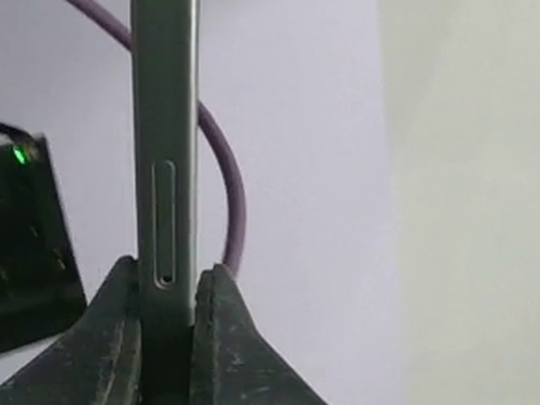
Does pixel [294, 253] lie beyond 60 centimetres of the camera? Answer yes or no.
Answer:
yes
